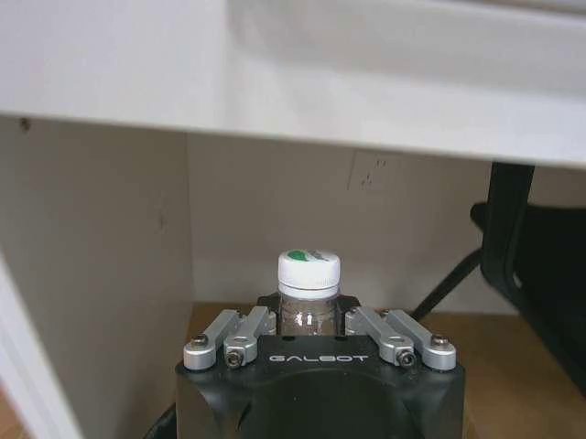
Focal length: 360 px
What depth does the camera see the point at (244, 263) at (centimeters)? 77.8cm
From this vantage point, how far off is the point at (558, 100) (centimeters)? 13.2cm
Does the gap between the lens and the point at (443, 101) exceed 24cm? No
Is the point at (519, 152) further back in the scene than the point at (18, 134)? No
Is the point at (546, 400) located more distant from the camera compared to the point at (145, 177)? Yes
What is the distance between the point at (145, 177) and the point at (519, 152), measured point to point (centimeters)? 37.0cm
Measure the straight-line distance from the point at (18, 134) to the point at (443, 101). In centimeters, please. 20.6cm
